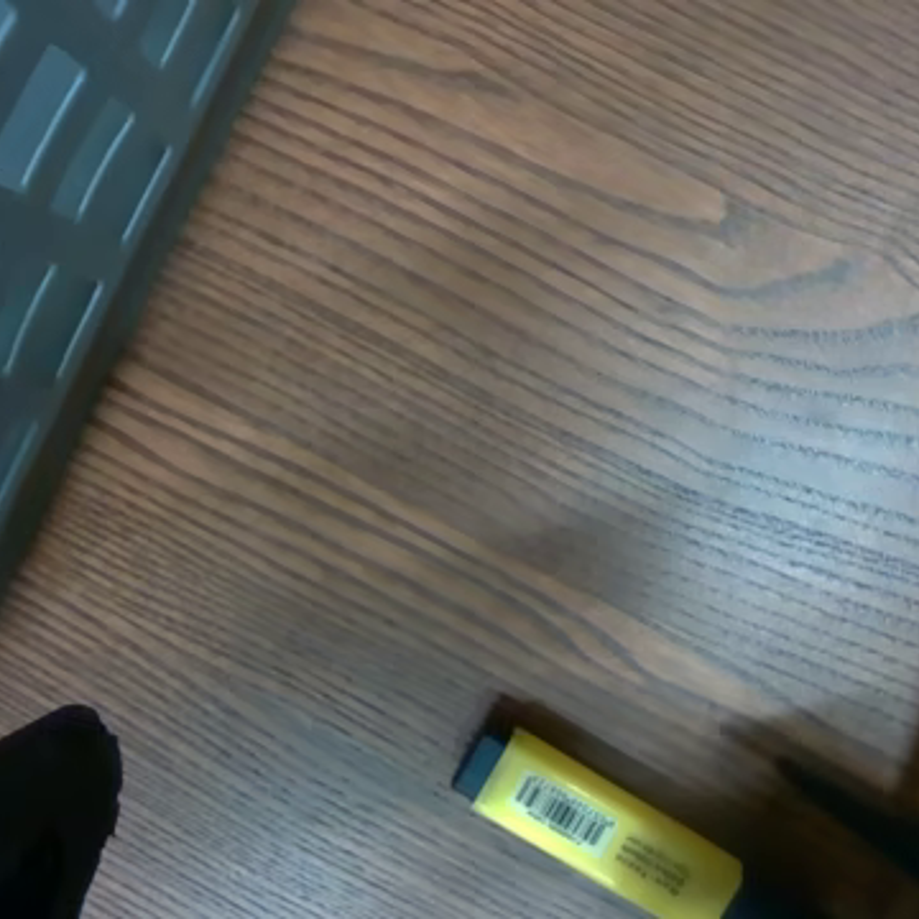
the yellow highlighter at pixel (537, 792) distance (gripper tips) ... 14.2 cm
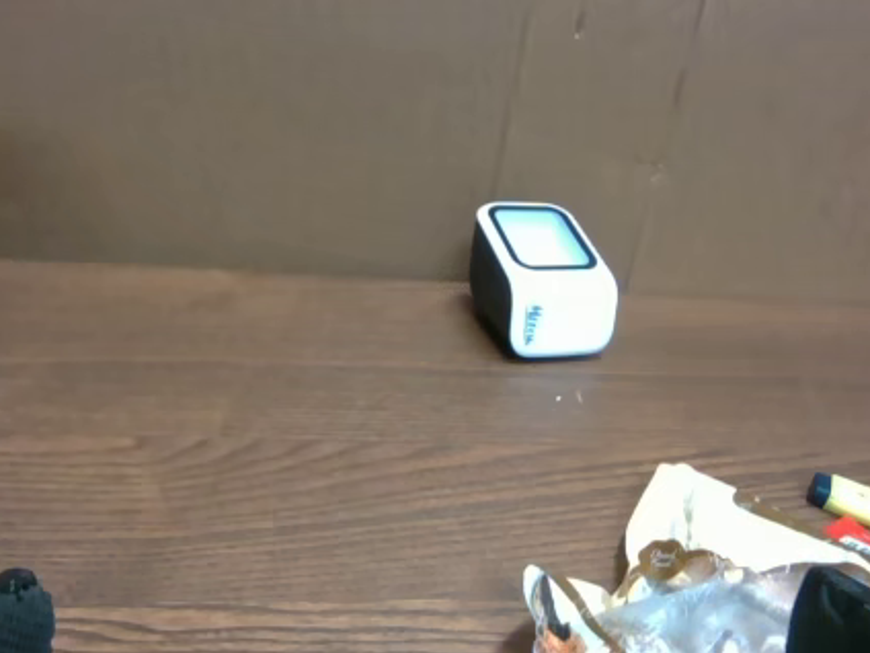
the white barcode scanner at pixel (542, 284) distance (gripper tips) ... 41.5 cm
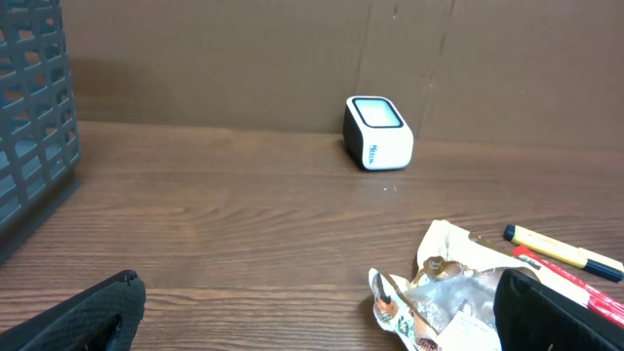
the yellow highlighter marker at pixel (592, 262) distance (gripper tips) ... 41.0 cm
